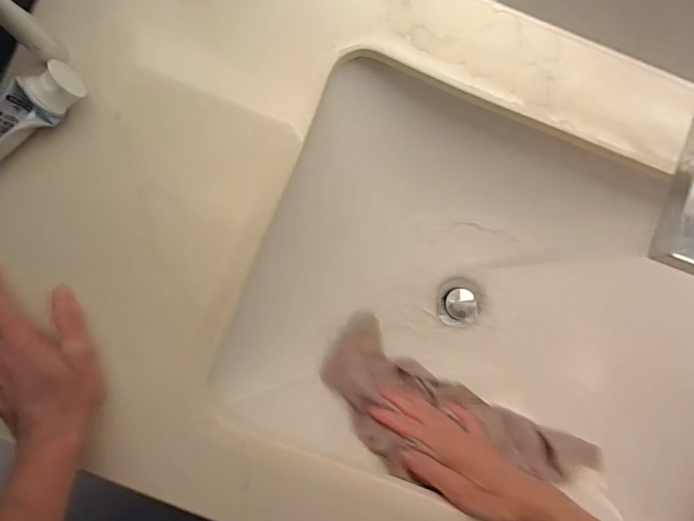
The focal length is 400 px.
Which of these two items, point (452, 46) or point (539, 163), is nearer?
point (452, 46)

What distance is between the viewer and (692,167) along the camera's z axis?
20.1cm

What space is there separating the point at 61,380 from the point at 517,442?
1.380 ft

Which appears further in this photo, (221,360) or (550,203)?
(550,203)

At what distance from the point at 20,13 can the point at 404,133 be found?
1.083 feet

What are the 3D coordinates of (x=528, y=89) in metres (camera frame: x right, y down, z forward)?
(0.157, -0.148, 0.355)

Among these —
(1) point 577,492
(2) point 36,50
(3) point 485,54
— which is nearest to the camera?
(2) point 36,50

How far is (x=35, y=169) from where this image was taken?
0.332 metres

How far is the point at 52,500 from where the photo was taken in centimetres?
26.9

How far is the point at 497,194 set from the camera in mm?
476

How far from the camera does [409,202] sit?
46.3 cm

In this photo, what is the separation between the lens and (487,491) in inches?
13.28

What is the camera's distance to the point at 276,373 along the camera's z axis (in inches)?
15.04

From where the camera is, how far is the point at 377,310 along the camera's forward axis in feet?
1.533

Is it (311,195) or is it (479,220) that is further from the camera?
(479,220)

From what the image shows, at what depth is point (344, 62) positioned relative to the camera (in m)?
0.348

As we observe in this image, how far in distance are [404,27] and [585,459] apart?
47.1cm

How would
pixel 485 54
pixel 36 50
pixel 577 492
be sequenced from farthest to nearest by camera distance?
pixel 577 492 > pixel 485 54 > pixel 36 50

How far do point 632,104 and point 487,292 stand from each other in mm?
237

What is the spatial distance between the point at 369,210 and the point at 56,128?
0.973 ft

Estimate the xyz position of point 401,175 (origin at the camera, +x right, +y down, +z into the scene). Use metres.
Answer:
(0.060, -0.094, 0.447)

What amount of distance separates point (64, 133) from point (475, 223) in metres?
0.424

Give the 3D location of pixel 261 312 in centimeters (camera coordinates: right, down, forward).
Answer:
(-8.0, 4.9, 37.0)
